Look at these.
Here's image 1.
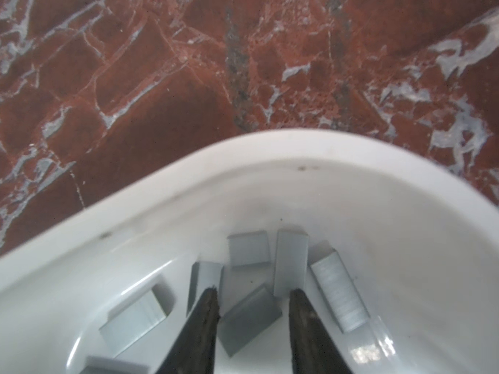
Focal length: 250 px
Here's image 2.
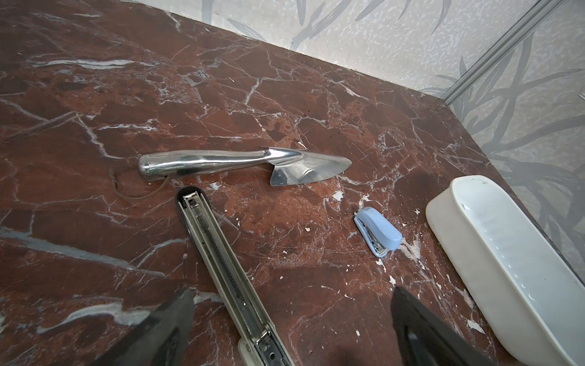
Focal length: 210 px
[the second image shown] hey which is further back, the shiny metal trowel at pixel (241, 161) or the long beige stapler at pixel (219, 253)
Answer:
the shiny metal trowel
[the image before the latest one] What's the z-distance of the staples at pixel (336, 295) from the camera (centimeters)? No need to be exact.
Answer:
10 cm
